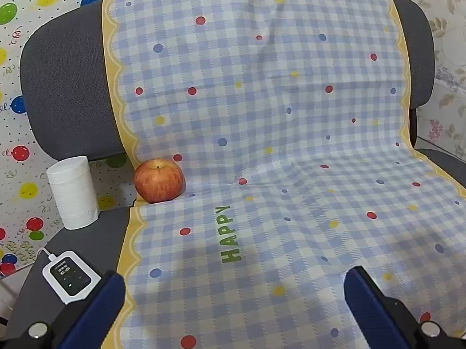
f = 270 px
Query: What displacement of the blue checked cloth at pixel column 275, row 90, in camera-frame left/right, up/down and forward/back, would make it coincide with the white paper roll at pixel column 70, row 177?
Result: Left: 32.0 centimetres; down: 15.0 centimetres; back: 6.2 centimetres.
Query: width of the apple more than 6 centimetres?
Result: Yep.
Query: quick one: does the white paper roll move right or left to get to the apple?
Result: Right.
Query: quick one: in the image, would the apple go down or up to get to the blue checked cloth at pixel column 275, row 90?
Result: Up.
